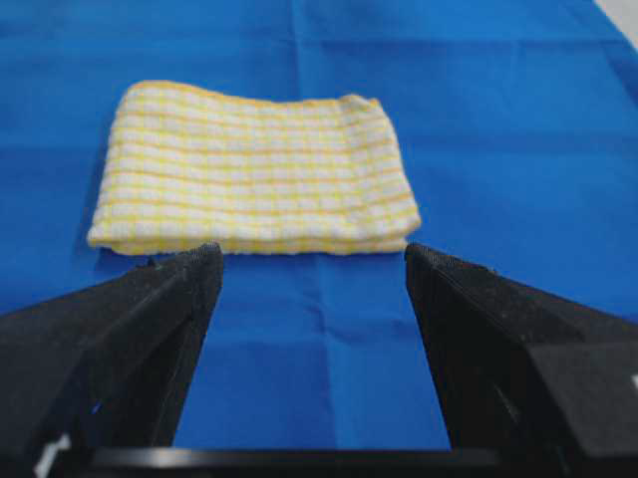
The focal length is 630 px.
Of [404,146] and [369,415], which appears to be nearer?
[369,415]

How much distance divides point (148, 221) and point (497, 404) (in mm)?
259

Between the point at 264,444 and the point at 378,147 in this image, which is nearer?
the point at 264,444

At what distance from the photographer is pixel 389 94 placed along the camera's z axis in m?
0.48

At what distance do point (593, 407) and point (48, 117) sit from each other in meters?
0.42

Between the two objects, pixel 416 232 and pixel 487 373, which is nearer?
pixel 487 373

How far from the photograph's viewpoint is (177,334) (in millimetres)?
139

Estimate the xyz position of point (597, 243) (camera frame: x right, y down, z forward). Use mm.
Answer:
(177, 5, 386)

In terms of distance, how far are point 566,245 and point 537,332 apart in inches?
12.19

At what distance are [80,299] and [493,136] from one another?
1.294ft

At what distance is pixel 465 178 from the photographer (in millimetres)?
420

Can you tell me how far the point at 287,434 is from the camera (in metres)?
0.29

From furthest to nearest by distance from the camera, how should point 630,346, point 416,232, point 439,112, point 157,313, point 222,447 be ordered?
point 439,112 > point 416,232 > point 222,447 > point 157,313 > point 630,346

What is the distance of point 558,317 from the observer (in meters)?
0.10

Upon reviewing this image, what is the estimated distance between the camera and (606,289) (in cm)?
36.1

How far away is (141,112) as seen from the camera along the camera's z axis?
40.5 cm

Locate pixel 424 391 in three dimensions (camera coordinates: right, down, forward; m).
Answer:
(0.057, 0.076, 0.309)

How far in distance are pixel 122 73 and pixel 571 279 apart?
1.136ft

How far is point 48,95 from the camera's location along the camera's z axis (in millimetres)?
451

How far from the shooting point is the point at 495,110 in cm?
47.6

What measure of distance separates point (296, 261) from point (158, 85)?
158 mm

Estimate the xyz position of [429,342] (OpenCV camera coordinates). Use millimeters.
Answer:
(28, 24, 145)

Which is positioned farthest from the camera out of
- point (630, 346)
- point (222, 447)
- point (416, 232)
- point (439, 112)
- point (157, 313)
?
point (439, 112)
